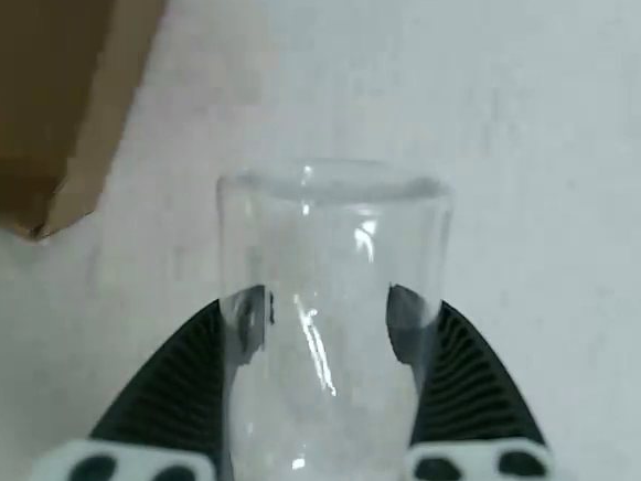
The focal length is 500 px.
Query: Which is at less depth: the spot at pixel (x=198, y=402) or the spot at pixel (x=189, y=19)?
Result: the spot at pixel (x=198, y=402)
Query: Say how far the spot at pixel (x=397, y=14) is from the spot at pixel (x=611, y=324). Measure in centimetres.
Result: 18.4cm
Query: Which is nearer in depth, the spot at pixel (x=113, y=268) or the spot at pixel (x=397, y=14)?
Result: the spot at pixel (x=397, y=14)
